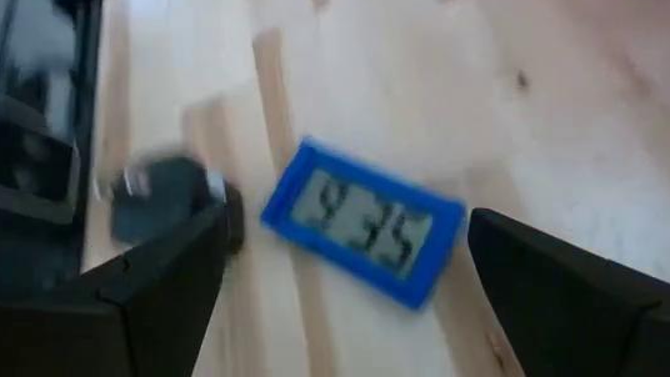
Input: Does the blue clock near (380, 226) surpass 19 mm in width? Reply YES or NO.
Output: YES
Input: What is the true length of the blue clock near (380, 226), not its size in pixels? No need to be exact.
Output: around 62 mm
